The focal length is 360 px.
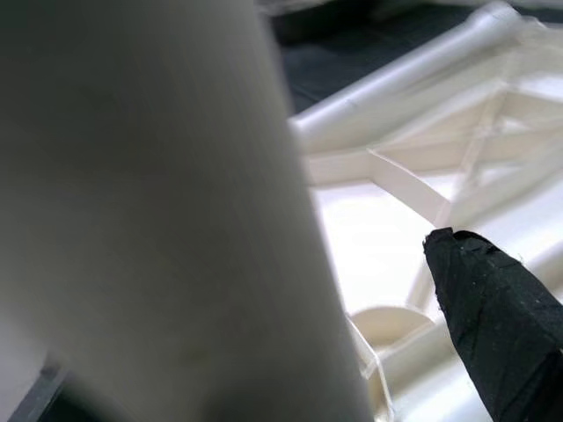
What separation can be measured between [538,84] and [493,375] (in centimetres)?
40.9

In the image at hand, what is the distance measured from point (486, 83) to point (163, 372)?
1.439ft

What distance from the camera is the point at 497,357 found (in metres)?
0.069

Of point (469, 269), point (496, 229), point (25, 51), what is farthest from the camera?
point (496, 229)

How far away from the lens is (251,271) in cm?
6.1

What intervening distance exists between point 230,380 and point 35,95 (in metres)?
0.053

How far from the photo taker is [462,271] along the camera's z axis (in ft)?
0.267

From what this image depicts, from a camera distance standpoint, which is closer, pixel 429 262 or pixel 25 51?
pixel 25 51

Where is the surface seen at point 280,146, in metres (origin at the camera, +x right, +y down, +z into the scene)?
(0.000, -0.011, 0.067)

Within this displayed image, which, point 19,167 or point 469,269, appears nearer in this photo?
point 19,167

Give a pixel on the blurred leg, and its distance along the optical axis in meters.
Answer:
(158, 220), 0.051 meters

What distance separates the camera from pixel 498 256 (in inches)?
3.15

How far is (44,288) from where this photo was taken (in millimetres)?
50

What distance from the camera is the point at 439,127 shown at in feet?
1.139

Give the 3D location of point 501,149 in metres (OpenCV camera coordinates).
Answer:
(0.183, -0.048, 0.291)

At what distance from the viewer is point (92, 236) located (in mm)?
48

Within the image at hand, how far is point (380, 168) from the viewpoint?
31.2 cm

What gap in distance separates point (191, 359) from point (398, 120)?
1.128ft
